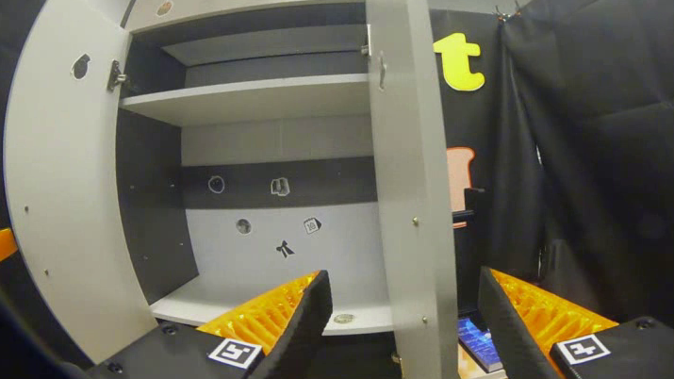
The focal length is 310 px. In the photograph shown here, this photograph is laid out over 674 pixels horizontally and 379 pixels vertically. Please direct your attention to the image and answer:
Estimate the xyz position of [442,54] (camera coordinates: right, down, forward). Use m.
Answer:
(0.381, -0.574, 0.972)

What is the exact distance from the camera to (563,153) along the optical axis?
2.514 ft

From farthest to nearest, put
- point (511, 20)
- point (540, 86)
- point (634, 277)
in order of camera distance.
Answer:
point (511, 20) > point (540, 86) > point (634, 277)

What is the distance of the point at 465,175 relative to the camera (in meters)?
0.976

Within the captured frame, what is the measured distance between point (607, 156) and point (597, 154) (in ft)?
0.137

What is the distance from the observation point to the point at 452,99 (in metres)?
0.970

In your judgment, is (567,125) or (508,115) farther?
(508,115)

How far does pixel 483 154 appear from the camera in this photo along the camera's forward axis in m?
0.985

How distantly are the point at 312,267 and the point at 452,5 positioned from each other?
1.247 meters

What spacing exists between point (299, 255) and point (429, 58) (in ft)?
1.770

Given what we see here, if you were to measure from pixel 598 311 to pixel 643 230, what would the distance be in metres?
0.386

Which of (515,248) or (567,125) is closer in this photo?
(567,125)

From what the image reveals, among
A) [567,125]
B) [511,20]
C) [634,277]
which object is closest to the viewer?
[634,277]

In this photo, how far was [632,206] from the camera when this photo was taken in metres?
0.499

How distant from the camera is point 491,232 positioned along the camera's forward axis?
1006 millimetres

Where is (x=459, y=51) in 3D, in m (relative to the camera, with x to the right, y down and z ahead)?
(0.456, -0.601, 0.975)

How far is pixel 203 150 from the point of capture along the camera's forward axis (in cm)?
61.6

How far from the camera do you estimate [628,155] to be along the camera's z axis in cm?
49.2

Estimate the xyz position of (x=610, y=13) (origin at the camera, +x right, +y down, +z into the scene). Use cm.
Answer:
(70.7, -51.7, 41.3)

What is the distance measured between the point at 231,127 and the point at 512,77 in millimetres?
1031

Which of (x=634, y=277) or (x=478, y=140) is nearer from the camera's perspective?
(x=634, y=277)

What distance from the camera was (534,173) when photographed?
91.3cm

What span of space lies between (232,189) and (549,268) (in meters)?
1.058
